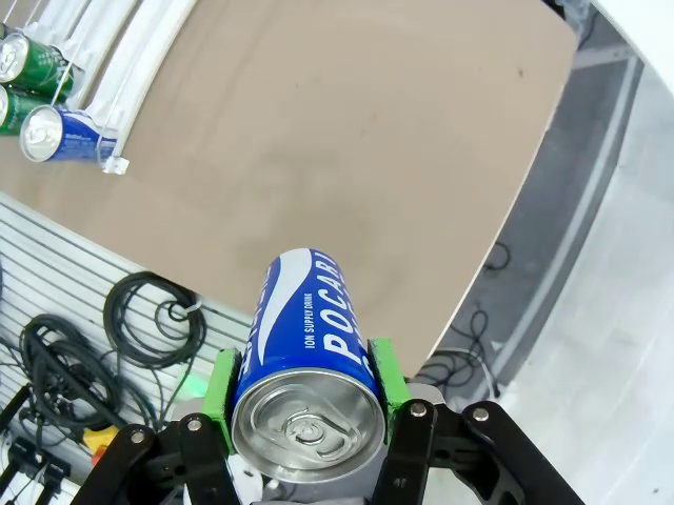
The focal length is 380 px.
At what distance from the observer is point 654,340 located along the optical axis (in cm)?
101.2

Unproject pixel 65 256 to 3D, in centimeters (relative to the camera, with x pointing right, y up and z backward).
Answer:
(-46.8, 1.1, -53.8)

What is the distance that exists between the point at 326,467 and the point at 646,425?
140.5 centimetres

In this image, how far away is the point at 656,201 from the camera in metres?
1.171

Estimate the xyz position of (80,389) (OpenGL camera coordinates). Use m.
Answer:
(-0.470, -0.232, -0.555)

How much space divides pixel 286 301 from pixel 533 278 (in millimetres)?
1697

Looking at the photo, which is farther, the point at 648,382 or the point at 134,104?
the point at 648,382

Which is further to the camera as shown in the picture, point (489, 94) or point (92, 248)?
point (92, 248)

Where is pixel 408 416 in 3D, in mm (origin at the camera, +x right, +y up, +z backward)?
(19, -41, -95)

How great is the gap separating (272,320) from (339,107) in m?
0.353

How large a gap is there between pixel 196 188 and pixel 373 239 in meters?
0.222

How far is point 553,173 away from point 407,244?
136.8 cm

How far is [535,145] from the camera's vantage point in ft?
1.545

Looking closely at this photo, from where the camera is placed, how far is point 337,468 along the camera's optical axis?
11.4 centimetres

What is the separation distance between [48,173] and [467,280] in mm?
579

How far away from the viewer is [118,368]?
0.587 m

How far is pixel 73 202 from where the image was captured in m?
0.395

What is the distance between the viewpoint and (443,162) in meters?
0.457

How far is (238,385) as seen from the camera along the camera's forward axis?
0.113 metres

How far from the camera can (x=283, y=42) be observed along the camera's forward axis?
1.286ft

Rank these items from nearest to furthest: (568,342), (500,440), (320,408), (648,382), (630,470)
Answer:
(500,440) → (320,408) → (630,470) → (648,382) → (568,342)

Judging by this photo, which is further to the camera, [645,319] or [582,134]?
[582,134]

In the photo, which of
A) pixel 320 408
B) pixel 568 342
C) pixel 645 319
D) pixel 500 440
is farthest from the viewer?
pixel 568 342
